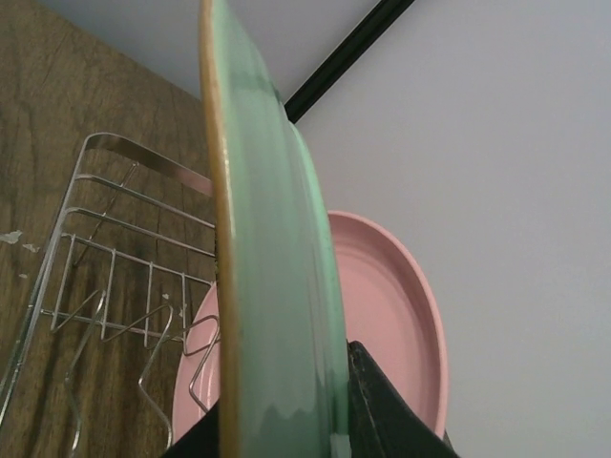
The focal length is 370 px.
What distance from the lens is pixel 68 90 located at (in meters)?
0.393

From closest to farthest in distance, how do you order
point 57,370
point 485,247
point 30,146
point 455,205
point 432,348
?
point 432,348 → point 57,370 → point 30,146 → point 485,247 → point 455,205

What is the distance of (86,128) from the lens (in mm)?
379

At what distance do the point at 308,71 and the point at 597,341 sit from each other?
0.576m

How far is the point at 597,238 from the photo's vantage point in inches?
12.46

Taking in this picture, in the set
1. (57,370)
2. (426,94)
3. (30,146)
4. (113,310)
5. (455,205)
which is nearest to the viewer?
(57,370)

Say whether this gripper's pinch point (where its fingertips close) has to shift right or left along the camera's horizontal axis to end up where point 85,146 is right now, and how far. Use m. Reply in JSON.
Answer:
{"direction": "left", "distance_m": 0.124}

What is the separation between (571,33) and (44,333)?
54.2 cm

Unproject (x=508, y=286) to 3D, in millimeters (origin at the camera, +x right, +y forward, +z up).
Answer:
(198, 357, -56)

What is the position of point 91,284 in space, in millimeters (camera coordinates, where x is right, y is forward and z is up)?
(-164, 285, -43)

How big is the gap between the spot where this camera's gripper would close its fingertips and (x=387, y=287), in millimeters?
130

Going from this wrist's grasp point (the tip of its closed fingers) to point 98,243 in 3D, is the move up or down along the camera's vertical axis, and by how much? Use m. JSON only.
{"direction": "up", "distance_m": 0.022}

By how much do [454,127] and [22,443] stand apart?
0.487 m

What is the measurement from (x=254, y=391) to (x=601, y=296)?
0.362 m

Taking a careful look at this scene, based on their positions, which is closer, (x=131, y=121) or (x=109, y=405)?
(x=109, y=405)

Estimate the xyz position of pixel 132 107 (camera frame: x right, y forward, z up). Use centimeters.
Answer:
(-21.1, 45.6, 15.0)

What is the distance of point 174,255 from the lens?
1.194 ft

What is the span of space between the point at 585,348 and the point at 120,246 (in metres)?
0.400

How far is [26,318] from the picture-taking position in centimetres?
23.1

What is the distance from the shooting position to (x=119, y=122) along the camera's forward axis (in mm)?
421

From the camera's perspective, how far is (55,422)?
22.0 cm

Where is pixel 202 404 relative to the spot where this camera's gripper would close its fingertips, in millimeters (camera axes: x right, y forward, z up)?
(-69, 153, -83)

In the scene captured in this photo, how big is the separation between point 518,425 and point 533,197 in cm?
21.1

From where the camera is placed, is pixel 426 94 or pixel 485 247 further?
pixel 426 94

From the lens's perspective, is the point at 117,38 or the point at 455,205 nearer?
the point at 455,205

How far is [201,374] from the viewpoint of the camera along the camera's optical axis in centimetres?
26.2

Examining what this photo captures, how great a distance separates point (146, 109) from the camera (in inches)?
18.67
